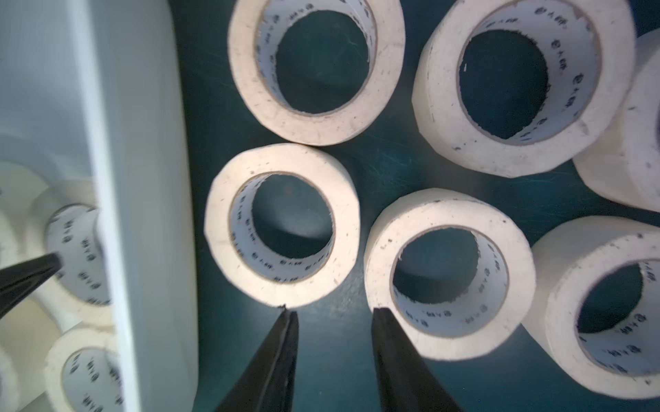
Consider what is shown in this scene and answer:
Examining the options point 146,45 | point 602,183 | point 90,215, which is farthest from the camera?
point 90,215

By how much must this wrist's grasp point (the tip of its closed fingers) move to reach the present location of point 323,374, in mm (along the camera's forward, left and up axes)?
(131, 5, -108)

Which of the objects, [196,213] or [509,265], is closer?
[509,265]

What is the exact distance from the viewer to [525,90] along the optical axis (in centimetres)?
17.3

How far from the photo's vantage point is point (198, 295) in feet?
0.74

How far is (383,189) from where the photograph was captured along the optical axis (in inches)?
7.66

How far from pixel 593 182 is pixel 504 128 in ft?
0.23

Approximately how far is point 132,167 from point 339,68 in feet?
0.50

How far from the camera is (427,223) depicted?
0.530 feet

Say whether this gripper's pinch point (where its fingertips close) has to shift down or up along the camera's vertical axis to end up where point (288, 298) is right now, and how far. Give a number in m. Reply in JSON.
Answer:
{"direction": "down", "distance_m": 0.021}

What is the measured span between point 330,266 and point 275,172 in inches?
3.04

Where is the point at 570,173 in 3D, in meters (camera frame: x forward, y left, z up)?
(0.179, -0.188, 0.019)

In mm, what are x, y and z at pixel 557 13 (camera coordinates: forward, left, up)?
(139, -138, 105)

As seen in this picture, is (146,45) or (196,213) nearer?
(146,45)

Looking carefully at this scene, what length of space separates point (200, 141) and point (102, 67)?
0.297 feet

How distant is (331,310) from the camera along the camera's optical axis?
21.6 cm

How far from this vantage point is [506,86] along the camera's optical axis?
17.4cm

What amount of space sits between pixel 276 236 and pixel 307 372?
0.13 metres

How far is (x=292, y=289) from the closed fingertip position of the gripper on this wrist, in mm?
89

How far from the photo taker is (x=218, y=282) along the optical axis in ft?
0.73

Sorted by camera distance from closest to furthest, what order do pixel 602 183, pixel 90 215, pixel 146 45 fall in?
pixel 146 45
pixel 602 183
pixel 90 215

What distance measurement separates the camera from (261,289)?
181 mm

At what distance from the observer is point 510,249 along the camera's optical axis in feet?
0.52

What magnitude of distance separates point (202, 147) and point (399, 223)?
17.4 centimetres

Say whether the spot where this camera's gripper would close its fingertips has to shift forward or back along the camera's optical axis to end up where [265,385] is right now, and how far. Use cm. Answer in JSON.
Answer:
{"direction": "back", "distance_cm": 3.5}

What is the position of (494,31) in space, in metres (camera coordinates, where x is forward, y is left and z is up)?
(0.169, -0.122, 0.116)

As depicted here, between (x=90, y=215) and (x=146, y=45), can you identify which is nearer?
(x=146, y=45)
